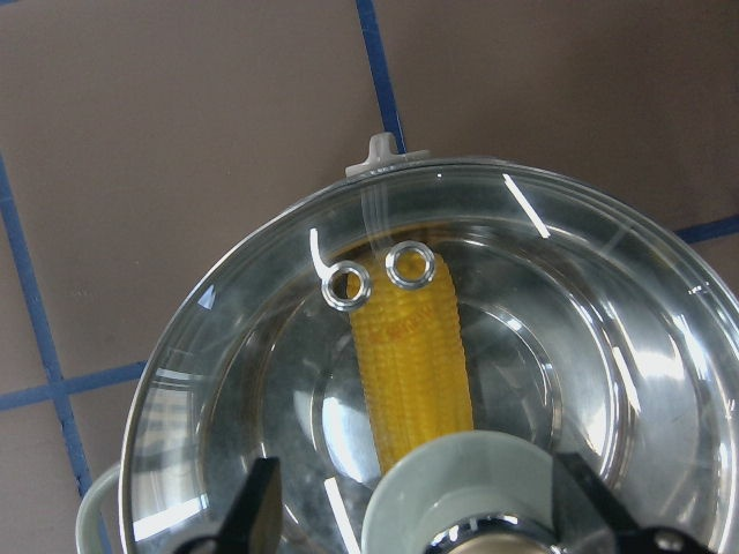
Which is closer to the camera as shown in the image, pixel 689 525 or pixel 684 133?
pixel 689 525

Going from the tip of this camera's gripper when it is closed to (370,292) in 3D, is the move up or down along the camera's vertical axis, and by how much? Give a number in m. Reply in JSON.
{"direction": "up", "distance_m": 0.052}

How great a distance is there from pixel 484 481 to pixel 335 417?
0.148 m

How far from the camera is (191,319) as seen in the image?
7.65 inches

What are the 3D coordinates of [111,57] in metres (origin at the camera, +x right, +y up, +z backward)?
(-0.158, 0.129, -0.316)

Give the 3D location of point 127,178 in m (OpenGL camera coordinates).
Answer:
(-0.150, 0.057, -0.321)

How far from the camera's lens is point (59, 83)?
12.50 inches

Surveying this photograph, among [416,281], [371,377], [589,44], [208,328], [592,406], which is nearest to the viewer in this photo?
[208,328]

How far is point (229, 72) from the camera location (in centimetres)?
31.6

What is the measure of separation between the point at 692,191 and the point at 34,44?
1.323 feet

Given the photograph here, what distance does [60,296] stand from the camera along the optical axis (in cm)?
32.6

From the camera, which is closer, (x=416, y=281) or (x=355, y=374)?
(x=416, y=281)

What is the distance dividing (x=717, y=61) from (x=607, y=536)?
311mm

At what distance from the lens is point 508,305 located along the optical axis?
0.284 meters

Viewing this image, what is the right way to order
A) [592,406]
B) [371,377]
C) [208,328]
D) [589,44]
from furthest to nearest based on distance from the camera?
1. [589,44]
2. [592,406]
3. [371,377]
4. [208,328]

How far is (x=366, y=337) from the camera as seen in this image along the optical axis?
24.9cm

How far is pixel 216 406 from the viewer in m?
0.216

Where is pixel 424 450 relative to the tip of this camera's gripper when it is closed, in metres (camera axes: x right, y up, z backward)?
(0.004, 0.005, -0.006)

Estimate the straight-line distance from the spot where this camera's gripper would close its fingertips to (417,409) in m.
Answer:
0.084

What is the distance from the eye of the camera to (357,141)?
319mm

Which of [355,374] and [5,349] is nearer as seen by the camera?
[355,374]

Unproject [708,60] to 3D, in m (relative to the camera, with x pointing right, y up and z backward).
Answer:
(0.196, 0.126, -0.314)

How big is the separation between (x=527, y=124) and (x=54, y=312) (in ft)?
1.013

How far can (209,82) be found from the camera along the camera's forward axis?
0.317 m

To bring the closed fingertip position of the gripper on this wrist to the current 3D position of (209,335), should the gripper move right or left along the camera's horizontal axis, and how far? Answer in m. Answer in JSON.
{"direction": "left", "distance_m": 0.074}

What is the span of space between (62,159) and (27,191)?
29mm

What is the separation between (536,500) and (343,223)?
11.4 centimetres
